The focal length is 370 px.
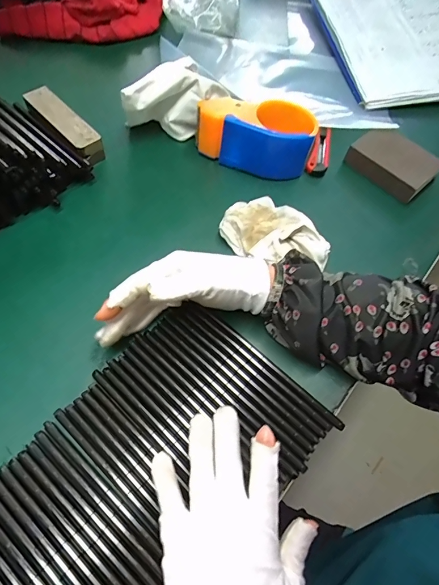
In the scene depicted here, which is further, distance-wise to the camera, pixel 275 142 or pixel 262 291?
pixel 275 142

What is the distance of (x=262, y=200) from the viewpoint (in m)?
0.41

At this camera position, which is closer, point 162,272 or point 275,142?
point 162,272

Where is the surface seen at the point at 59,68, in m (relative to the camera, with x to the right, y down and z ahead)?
(-0.259, -0.361, 0.592)

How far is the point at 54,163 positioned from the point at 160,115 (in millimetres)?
161

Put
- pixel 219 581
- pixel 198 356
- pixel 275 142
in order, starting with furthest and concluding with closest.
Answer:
pixel 275 142 > pixel 198 356 > pixel 219 581

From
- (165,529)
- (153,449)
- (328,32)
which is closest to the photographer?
(165,529)

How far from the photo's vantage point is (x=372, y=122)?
503mm

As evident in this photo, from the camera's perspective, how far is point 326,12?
617 mm

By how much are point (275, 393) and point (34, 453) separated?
0.20 metres

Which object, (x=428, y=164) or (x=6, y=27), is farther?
(x=6, y=27)

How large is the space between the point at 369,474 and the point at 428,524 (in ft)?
3.00

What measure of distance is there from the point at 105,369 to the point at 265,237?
0.20m

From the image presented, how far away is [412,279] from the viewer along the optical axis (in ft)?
1.08

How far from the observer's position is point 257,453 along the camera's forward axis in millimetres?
271

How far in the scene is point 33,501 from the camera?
0.27 meters

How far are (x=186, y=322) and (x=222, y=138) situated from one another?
226mm

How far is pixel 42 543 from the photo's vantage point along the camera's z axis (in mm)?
257

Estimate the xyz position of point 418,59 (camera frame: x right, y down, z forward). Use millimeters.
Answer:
(313, -366, 577)

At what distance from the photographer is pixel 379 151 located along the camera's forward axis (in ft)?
1.47

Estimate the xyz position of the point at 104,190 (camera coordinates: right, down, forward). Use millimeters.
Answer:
(-133, -118, 425)

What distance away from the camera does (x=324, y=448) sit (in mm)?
1061

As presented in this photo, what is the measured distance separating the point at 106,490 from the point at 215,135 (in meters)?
0.37
